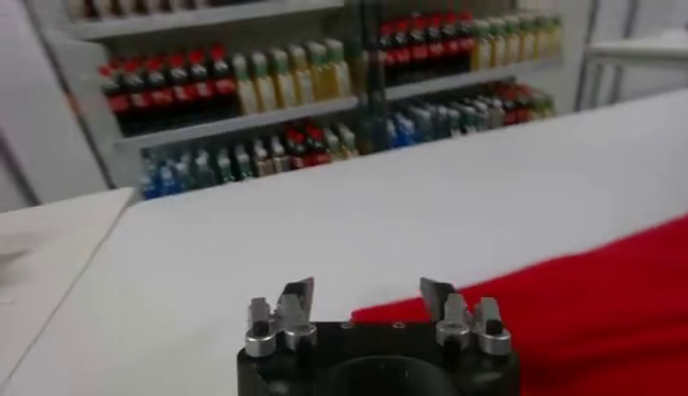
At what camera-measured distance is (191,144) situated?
1.500m

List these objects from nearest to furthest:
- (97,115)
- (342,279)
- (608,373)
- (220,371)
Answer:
(608,373) < (220,371) < (342,279) < (97,115)

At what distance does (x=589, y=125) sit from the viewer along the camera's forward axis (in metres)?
0.645

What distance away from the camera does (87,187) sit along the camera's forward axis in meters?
1.818

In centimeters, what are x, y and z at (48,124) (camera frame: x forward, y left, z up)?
(166.2, 139.9, 37.5)

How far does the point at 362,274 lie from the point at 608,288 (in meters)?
0.220

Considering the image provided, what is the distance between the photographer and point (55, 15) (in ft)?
3.456

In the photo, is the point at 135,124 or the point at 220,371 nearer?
the point at 220,371

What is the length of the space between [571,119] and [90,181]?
2.078m

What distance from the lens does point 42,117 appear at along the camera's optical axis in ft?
5.402

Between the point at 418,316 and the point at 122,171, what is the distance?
139.1 cm

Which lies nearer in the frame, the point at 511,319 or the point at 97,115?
the point at 511,319

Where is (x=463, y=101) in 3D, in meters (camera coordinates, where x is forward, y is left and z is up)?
(1.676, -0.566, 0.482)

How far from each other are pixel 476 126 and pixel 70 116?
6.247 feet

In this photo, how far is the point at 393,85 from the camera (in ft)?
4.592

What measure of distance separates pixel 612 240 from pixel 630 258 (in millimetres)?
33

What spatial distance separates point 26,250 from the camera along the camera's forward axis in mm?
485

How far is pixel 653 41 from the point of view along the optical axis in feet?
4.278

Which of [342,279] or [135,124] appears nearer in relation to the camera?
[342,279]

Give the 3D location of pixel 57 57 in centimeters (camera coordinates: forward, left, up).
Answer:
(101.7, 83.1, 42.2)

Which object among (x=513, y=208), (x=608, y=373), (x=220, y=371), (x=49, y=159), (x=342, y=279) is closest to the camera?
(x=608, y=373)

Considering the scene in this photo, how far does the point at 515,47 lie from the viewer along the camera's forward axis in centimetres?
149.2

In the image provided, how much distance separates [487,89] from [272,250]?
5.316 ft
